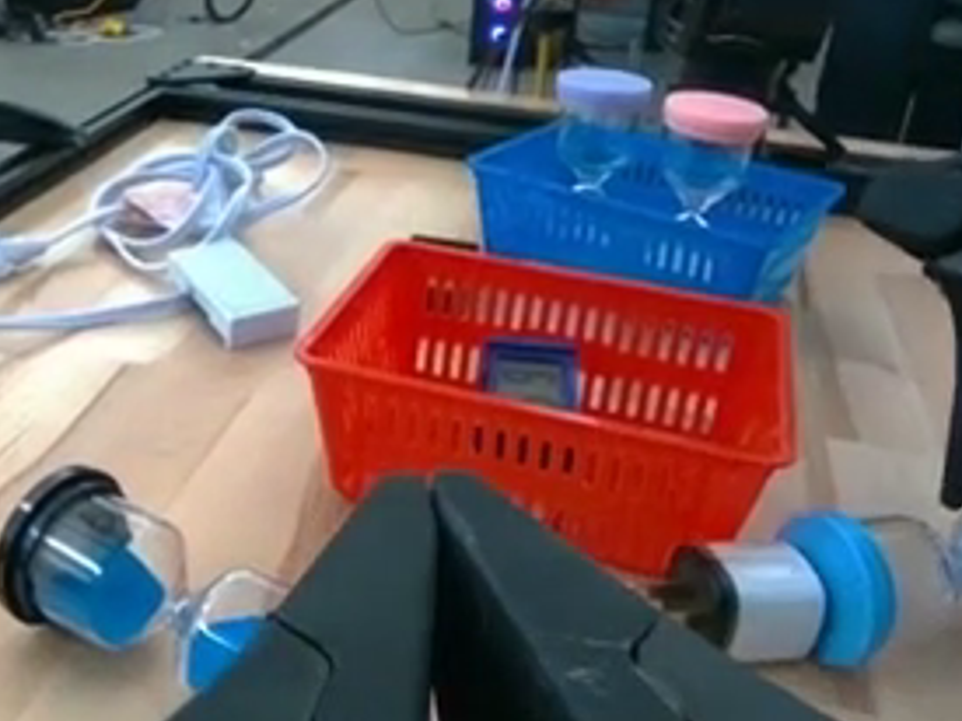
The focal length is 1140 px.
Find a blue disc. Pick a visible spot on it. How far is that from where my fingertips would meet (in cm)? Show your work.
Where the fingertips would meet: pixel (430, 517), depth ≈ 11.0 cm
Blue disc: pixel (848, 558), depth ≈ 31.5 cm
Forward = object depth - fingertip depth = 31.5 - 11.0 = 20.5 cm
Right of the fingertips ≈ 13.6 cm
Down from the fingertips ≈ 4.8 cm
Straight-line distance = √(forward² + right² + down²) = √(20.5² + 13.6² + 4.8²) = 25.1 cm
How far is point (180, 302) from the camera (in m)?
0.515
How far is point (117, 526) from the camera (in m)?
0.315
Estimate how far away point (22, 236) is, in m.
0.578
